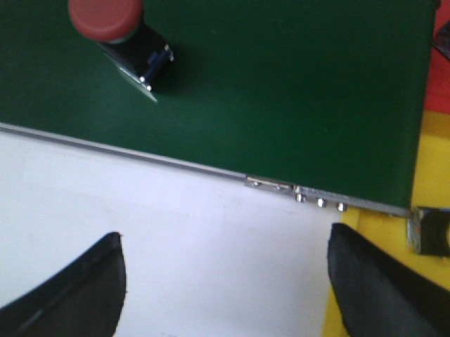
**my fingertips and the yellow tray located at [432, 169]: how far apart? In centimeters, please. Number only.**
25.5

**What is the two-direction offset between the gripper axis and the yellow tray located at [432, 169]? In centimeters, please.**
17.5 to the right, 4.1 down

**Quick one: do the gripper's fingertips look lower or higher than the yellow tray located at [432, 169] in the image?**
lower

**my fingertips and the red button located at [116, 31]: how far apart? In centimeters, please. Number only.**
12.8

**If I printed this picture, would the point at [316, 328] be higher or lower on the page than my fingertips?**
lower

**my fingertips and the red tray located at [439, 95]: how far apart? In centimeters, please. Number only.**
28.3

